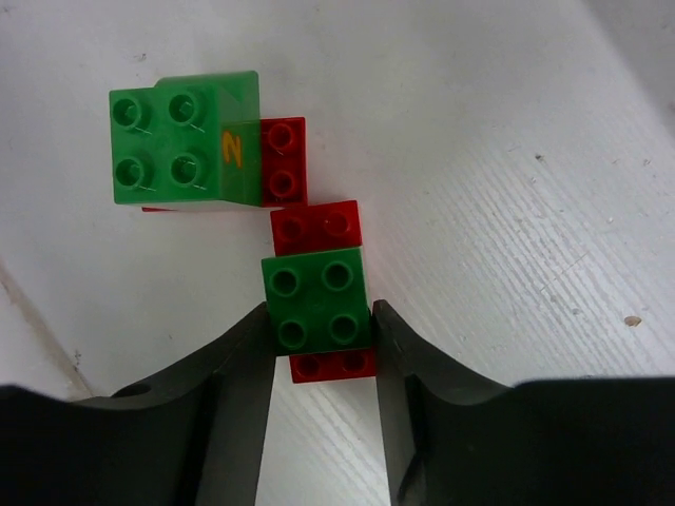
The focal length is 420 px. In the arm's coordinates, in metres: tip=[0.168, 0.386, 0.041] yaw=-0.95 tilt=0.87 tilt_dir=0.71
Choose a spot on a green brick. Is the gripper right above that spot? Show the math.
Green brick: pixel (314, 290)
Where the gripper would land: (324, 309)
Error right in the picture ≈ -0.001 m
Error up in the picture ≈ 0.009 m
Picture right, in the arm's axes = (cos(yaw), sin(yaw)) = (cos(-0.95), sin(-0.95)) = (0.582, -0.813)
Picture up, in the arm's axes = (-sin(yaw), cos(yaw)) = (0.813, 0.582)
Move = error right · picture right + error up · picture up = -0.001 · (0.582, -0.813) + 0.009 · (0.813, 0.582) = (0.007, 0.006) m
New position = tip + move = (0.168, 0.386) + (0.007, 0.006) = (0.175, 0.392) m
Length of the move = √(0.007² + 0.006²) = 0.009 m
Lined up (within 0.02 m)? 0.009 < 0.02, so yes
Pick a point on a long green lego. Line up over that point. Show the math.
Long green lego: pixel (186, 132)
Where the gripper would land: (324, 309)
Error right in the picture ≈ -0.031 m
Error up in the picture ≈ 0.053 m
Picture right, in the arm's axes = (cos(yaw), sin(yaw)) = (cos(-0.95), sin(-0.95)) = (0.582, -0.813)
Picture up, in the arm's axes = (-sin(yaw), cos(yaw)) = (0.813, 0.582)
Move = error right · picture right + error up · picture up = -0.031 · (0.582, -0.813) + 0.053 · (0.813, 0.582) = (0.025, 0.056) m
New position = tip + move = (0.168, 0.386) + (0.025, 0.056) = (0.193, 0.442) m
Length of the move = √(0.025² + 0.056²) = 0.061 m
Lined up before moving (within 0.02 m)? 0.061 ≥ 0.02, so no
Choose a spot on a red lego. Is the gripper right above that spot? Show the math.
Red lego: pixel (322, 227)
Where the gripper would land: (324, 309)
Error right in the picture ≈ 0.000 m
Error up in the picture ≈ 0.029 m
Picture right, in the arm's axes = (cos(yaw), sin(yaw)) = (cos(-0.95), sin(-0.95)) = (0.582, -0.813)
Picture up, in the arm's axes = (-sin(yaw), cos(yaw)) = (0.813, 0.582)
Move = error right · picture right + error up · picture up = 0.000 · (0.582, -0.813) + 0.029 · (0.813, 0.582) = (0.024, 0.017) m
New position = tip + move = (0.168, 0.386) + (0.024, 0.017) = (0.192, 0.403) m
Length of the move = √(0.024² + 0.017²) = 0.029 m
Lined up (within 0.02 m)? 0.029 ≥ 0.02, so no
